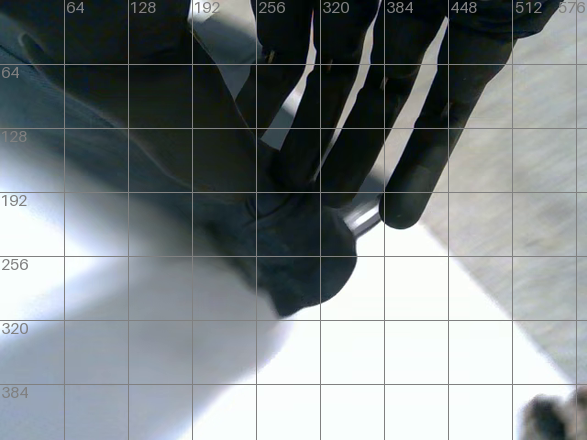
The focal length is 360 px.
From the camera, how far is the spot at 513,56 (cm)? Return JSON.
{"value_cm": 50.4}

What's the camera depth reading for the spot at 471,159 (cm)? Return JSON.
{"value_cm": 55.1}

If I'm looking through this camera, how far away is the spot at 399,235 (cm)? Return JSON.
{"value_cm": 47.8}

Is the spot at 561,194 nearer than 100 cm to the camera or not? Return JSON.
{"value": true}

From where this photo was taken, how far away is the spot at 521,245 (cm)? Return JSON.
{"value_cm": 54.0}

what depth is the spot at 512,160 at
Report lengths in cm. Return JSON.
{"value_cm": 52.6}

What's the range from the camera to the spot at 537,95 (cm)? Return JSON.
{"value_cm": 49.9}

